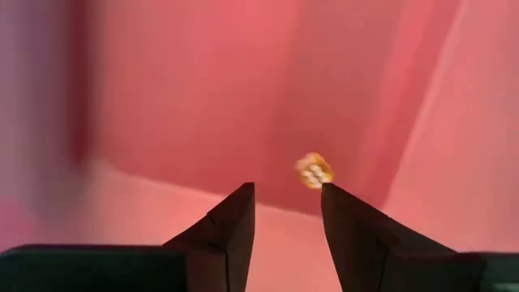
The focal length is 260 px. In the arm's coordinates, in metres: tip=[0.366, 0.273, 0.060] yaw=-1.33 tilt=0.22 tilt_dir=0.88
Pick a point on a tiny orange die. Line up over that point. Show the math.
Tiny orange die: at (314, 172)
Spot straight below the gripper: (290, 166)
Offset right in the picture ≈ 0.015 m
Offset up in the picture ≈ -0.004 m
Picture right, in the arm's axes = (cos(yaw), sin(yaw)) = (cos(-1.33), sin(-1.33)) = (0.238, -0.971)
Picture up, in the arm's axes = (-sin(yaw), cos(yaw)) = (0.971, 0.238)
Move = offset right × picture right + offset up × picture up = 0.015 × (0.238, -0.971) + (-0.004) × (0.971, 0.238) = (0.000, -0.016) m
Target = tip + move = (0.366, 0.273) + (0.000, -0.016) = (0.366, 0.257) m
Length of the move = √(0.000² + (-0.016)²) = 0.016 m
Lined up before moving (within 0.02 m)? 0.016 < 0.02, so yes
